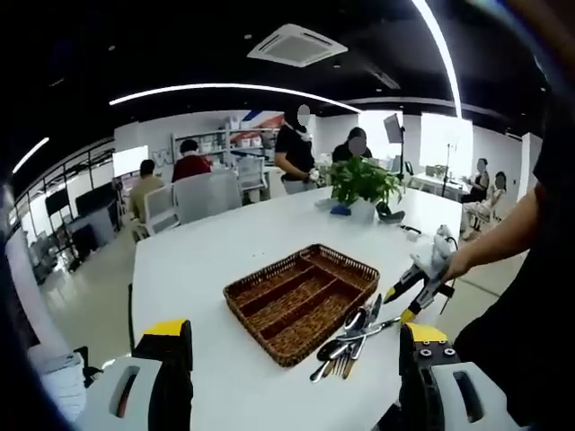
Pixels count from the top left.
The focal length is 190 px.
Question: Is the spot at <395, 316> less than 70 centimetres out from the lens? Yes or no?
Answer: yes

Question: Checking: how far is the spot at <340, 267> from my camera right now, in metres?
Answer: about 0.585 metres

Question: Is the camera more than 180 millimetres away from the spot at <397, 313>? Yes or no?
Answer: yes

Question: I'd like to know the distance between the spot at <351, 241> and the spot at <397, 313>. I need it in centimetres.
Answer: about 39.0 centimetres

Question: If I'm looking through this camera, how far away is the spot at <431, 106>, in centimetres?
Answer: about 326.8 centimetres

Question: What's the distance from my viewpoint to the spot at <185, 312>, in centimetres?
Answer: about 40.7 centimetres

